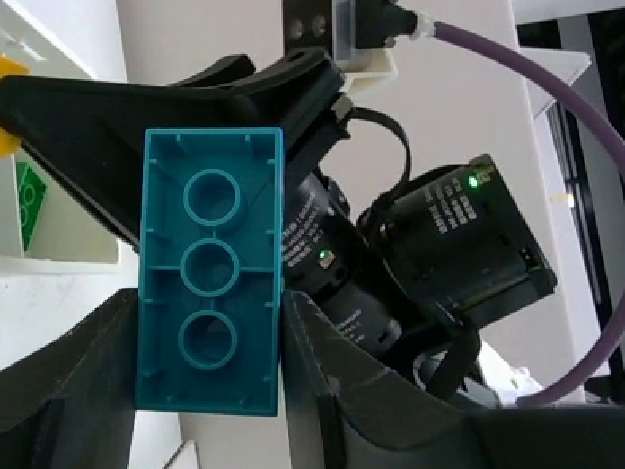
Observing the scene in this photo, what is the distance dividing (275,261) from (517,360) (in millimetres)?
796

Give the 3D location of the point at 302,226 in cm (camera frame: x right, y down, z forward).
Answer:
(-0.5, -0.3, 26.0)

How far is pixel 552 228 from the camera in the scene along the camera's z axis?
33.92 inches

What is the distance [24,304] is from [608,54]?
4348mm

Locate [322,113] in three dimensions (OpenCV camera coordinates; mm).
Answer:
(3, -47, 244)

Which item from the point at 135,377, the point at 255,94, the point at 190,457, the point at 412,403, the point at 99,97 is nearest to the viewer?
the point at 412,403

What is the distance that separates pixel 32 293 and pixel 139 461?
0.268 m

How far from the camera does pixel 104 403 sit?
9.7 cm

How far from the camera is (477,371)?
0.352m

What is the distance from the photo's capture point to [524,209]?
86.3 cm

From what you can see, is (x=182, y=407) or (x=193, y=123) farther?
(x=193, y=123)

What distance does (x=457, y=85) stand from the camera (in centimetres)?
87.2

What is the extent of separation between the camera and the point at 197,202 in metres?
0.145

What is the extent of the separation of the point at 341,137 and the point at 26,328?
31.8 cm

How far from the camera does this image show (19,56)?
1.154 ft

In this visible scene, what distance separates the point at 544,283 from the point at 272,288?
183 millimetres

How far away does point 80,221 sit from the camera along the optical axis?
40.9 cm

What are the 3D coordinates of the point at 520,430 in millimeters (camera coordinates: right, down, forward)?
(11, 11, 35)

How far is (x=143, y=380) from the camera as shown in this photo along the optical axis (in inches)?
5.16

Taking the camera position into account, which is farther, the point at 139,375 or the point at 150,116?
the point at 150,116

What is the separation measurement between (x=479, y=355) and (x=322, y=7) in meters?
0.193

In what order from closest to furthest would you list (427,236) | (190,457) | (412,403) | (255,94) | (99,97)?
(412,403)
(99,97)
(255,94)
(427,236)
(190,457)

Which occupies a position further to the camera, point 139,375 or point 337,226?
point 337,226
